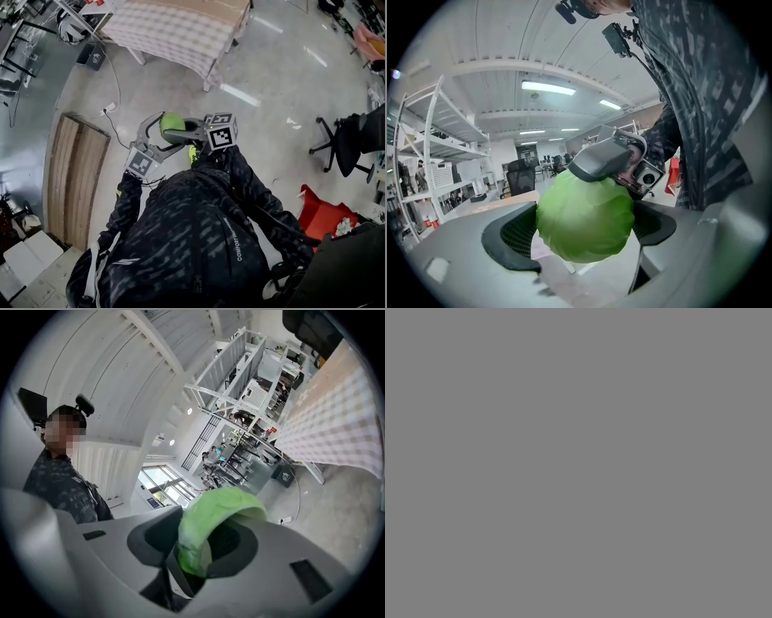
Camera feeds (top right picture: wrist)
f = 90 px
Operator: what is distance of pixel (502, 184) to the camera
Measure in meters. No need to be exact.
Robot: 4.0
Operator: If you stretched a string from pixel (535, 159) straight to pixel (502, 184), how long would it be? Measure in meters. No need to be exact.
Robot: 2.4
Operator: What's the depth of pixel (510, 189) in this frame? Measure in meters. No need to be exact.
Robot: 1.2
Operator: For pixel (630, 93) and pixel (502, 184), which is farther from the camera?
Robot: pixel (502, 184)
